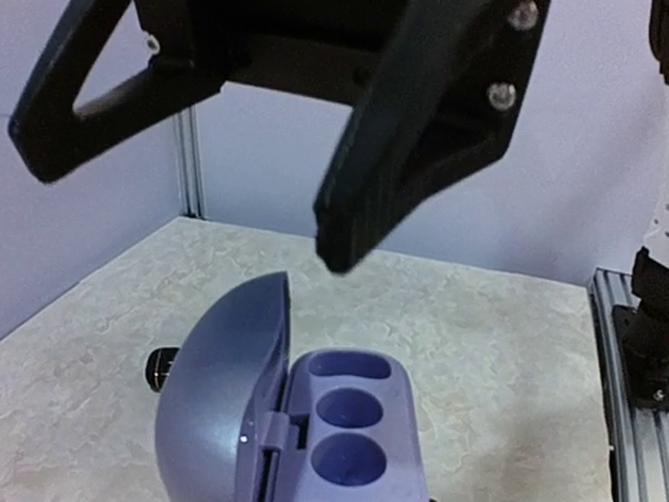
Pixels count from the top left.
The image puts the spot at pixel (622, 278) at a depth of 67.6 centimetres.
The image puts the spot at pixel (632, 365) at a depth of 47.8 centimetres.
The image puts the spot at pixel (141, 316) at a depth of 58.0 centimetres.
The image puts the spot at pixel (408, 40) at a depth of 6.7 centimetres.
